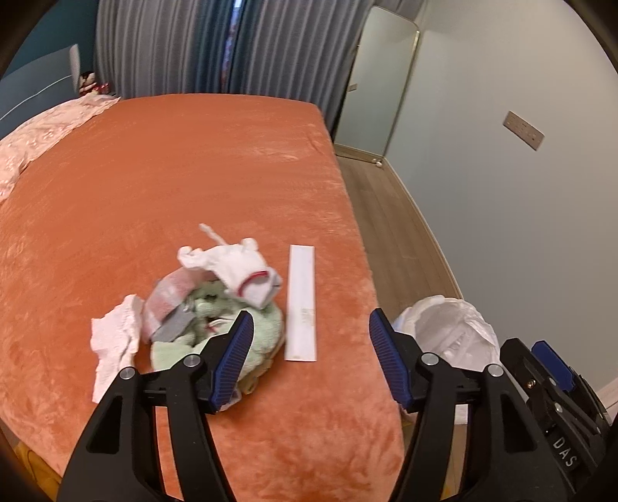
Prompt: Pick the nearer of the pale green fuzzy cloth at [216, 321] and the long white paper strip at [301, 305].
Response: The pale green fuzzy cloth is nearer the lens.

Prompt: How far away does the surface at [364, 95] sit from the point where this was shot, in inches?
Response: Its depth is about 64.6 in.

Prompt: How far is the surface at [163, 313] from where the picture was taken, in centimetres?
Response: It's roughly 26.1 cm from the lens.

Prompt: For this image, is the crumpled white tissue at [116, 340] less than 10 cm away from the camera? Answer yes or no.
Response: No.

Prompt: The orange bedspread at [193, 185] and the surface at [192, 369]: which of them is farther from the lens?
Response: I'd go with the orange bedspread at [193, 185].

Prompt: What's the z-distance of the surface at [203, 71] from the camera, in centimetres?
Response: 133.2 cm.

